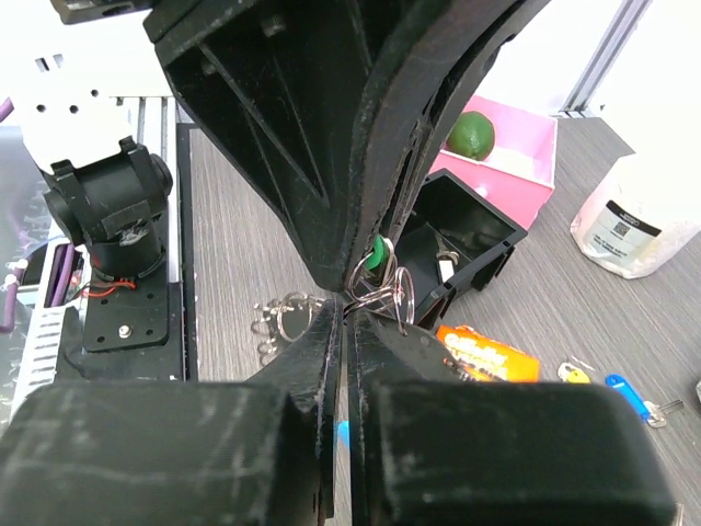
Q: Is the spot at pixel (636, 376) further back in the scene than the spot at pixel (677, 140)? (yes/no)
A: no
